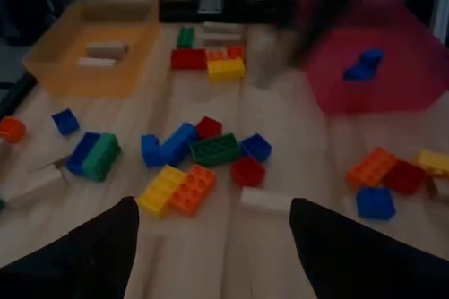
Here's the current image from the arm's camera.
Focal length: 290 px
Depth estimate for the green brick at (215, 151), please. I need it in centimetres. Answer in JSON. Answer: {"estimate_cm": 39.1}
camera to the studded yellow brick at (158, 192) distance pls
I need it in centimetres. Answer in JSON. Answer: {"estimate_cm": 35.9}
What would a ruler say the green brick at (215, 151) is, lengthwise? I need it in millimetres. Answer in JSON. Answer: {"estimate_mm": 65}
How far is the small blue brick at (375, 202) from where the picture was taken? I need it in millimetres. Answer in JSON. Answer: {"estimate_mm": 331}
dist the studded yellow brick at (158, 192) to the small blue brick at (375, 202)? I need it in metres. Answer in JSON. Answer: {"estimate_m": 0.254}
